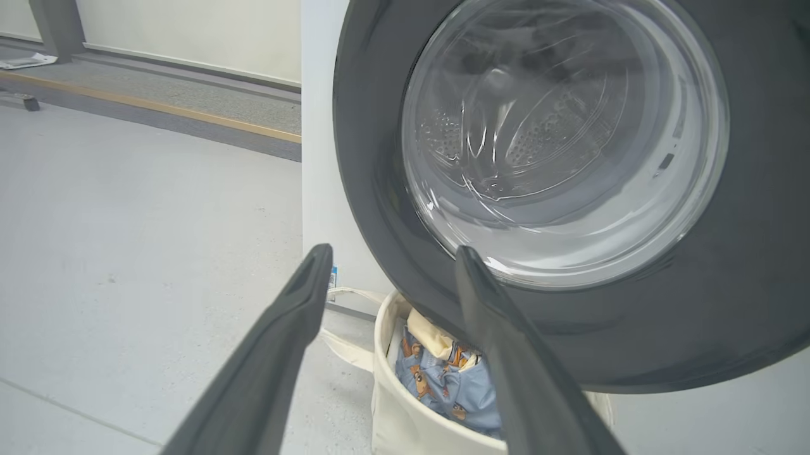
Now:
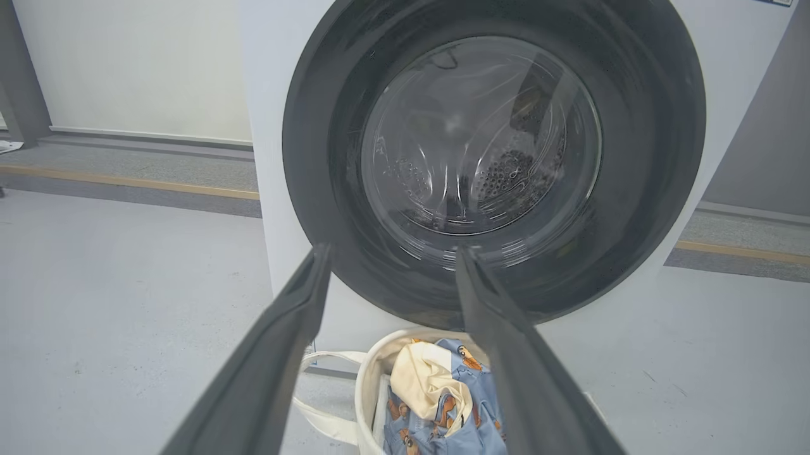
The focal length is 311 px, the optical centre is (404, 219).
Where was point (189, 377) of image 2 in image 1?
[215, 298]
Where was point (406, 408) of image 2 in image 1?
[419, 348]
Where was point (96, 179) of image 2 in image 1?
[129, 101]
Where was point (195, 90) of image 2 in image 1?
[231, 19]
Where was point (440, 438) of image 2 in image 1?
[454, 373]
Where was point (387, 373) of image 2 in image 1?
[403, 316]
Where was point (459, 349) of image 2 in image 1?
hidden
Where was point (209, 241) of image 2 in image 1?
[235, 175]
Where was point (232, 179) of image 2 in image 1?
[262, 116]
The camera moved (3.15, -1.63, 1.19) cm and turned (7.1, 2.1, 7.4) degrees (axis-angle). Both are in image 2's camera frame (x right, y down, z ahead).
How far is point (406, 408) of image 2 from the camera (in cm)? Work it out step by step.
Same point in image 1: (419, 348)
Lens distortion: small
Without the rotation = (419, 348) rotated by (-7.1, -2.1, -7.4) degrees = (428, 393)
Disparity in x = 428 - 406 = 22 px
Pixels from centre = 428 - 404 = 24 px
Depth = (focal length * move right - pixels from centre * move ahead) / disparity = (311 * 3.15 - 24 * 1.19) / 22 = (979.65 - 28.56) / 22 = 951.09 / 22 = 43.2 cm
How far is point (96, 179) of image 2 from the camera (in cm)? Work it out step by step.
Same point in image 1: (129, 101)
Lens distortion: too large to triangulate
Estimated depth ~ 109.6 cm
